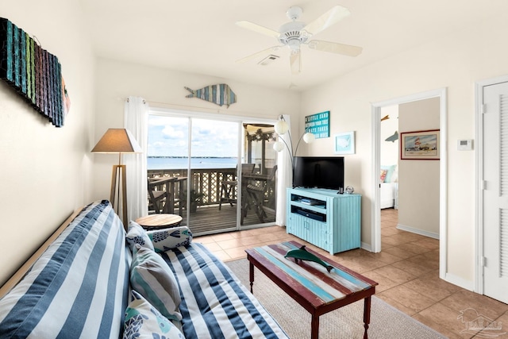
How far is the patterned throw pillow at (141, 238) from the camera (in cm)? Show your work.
Edges: (130, 221), (154, 250)
Physical span ≈ 27.3 cm
Apparent span = √((154 - 130)² + (250 - 221)²) = 38 px
Focal length ≈ 240 px
Distance from the camera = focal length · physical span / apparent span = 240 · 27.3 / 38 = 172.4 cm
